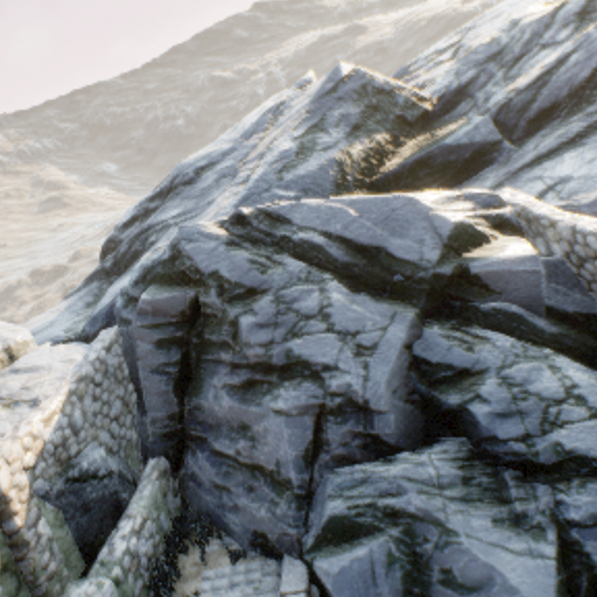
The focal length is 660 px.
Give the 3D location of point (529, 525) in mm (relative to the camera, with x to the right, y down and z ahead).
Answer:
(2613, 2659, 8929)

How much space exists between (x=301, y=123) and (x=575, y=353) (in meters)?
9.03

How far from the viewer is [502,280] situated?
34.9 feet

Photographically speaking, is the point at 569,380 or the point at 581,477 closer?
the point at 581,477

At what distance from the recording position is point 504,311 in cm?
1069

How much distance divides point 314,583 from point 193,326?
4.55m

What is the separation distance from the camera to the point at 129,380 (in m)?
13.8

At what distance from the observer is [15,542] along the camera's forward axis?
8.31 m

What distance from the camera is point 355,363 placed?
977 cm

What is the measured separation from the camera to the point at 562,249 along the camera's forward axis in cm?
1134

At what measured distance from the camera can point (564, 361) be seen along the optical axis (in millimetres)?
10102

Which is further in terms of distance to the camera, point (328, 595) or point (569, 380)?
point (569, 380)

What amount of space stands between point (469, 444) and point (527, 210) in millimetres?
4661

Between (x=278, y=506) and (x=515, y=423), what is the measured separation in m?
3.37

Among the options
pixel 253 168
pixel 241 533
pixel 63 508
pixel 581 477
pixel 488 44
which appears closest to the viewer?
pixel 581 477

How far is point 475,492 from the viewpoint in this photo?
9.15 m

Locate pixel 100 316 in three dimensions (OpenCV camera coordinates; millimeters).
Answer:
(-4741, 427, 15292)

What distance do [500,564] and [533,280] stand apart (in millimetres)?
4074

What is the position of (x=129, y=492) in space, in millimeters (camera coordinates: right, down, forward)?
(-2975, 3357, 11449)

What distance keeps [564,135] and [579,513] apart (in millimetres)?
9571

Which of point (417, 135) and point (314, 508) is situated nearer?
point (314, 508)

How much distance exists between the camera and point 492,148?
1675 centimetres

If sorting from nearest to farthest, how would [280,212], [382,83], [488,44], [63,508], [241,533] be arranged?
[63,508] < [241,533] < [280,212] < [382,83] < [488,44]
